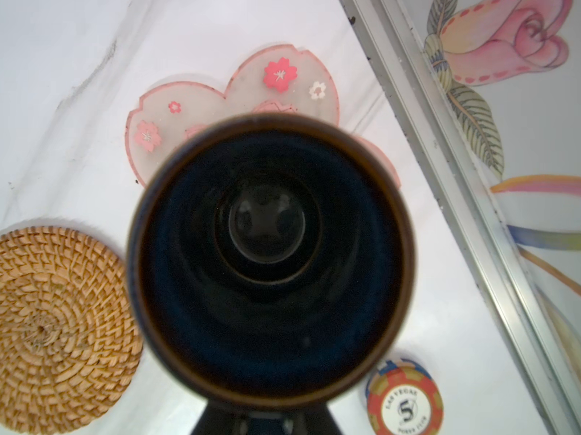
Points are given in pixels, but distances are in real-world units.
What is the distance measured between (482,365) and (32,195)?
0.272 metres

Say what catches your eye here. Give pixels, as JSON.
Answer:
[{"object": "dark navy cup", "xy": [270, 256]}]

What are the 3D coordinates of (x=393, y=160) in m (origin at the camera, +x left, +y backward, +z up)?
(-0.057, -0.146, 0.031)

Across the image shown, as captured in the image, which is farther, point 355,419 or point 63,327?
point 355,419

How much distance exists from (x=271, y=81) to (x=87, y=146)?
0.110m

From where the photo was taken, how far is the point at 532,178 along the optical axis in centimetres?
17.6

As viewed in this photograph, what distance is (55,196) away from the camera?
0.124m

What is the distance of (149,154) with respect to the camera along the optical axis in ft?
0.421

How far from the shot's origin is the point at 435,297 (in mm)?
153

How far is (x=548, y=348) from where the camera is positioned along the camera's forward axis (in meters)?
0.214

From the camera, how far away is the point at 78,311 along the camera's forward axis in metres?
0.123

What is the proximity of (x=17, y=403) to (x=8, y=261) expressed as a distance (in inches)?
2.92

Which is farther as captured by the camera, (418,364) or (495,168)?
(495,168)

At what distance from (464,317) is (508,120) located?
120mm

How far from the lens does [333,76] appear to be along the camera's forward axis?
14.0cm

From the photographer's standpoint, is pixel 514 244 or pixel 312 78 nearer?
pixel 312 78

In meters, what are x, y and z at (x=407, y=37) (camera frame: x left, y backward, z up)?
(-0.089, -0.195, 0.131)

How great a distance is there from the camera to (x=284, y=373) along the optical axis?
0.212 feet
